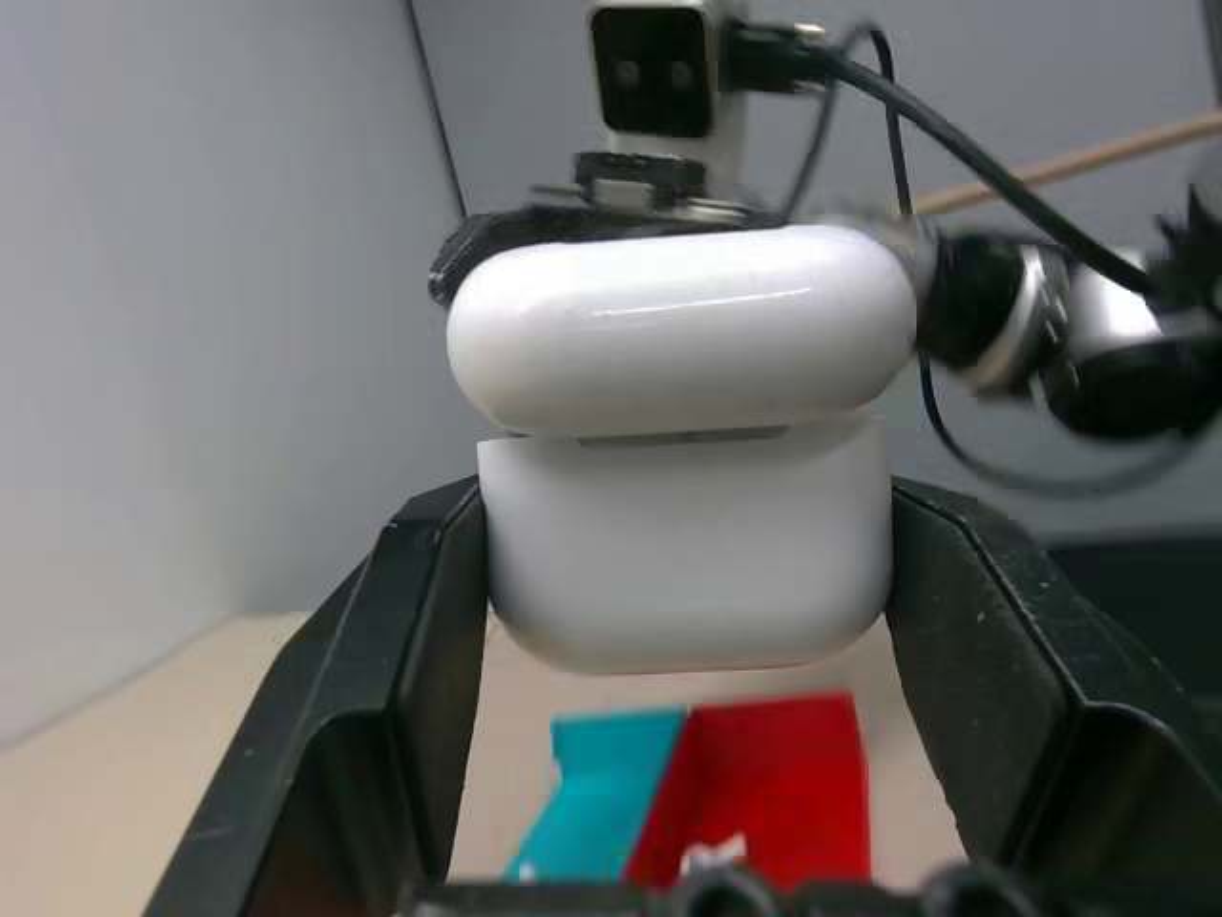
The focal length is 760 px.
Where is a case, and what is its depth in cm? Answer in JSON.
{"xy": [688, 556], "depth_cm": 8.9}
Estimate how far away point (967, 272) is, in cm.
31.5
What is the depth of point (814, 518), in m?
0.087
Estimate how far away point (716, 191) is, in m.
0.231
